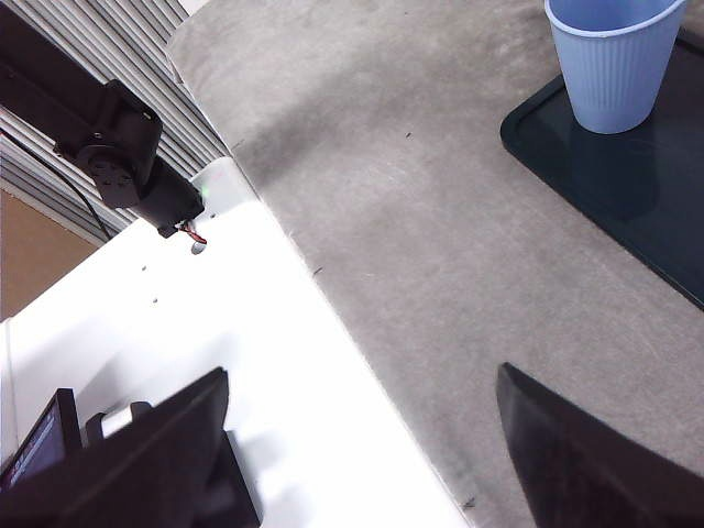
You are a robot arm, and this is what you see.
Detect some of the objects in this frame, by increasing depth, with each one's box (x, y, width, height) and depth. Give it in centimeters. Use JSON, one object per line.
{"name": "light blue plastic cup", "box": [544, 0, 142, 134], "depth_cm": 30.6}
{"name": "black tray", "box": [501, 32, 203, 277], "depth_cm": 35.3}
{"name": "black electronic device", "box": [0, 2, 204, 235], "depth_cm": 41.9}
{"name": "black electronic device", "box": [0, 388, 81, 104], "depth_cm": 46.7}

